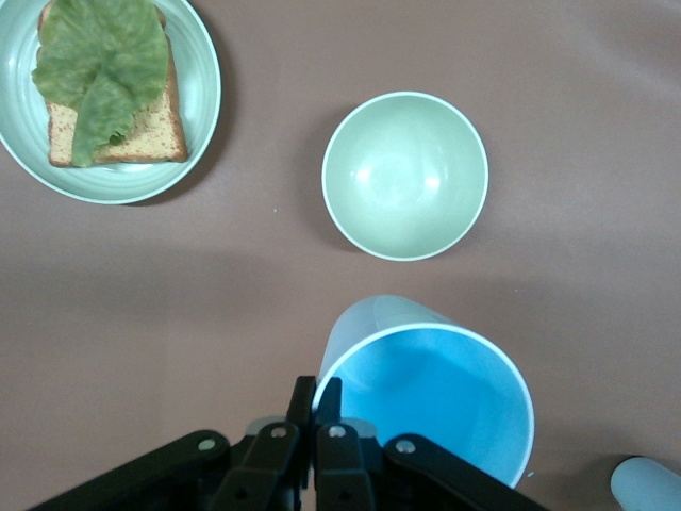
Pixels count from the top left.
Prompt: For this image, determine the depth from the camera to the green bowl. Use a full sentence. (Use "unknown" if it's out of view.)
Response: The camera depth at the green bowl is 37.7 cm.

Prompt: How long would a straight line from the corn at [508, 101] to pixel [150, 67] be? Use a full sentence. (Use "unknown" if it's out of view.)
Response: unknown

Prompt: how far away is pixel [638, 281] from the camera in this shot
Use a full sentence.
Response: Pixel [638, 281] has a depth from the camera of 40.4 cm.

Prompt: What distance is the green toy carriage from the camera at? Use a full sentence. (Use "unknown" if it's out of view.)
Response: unknown

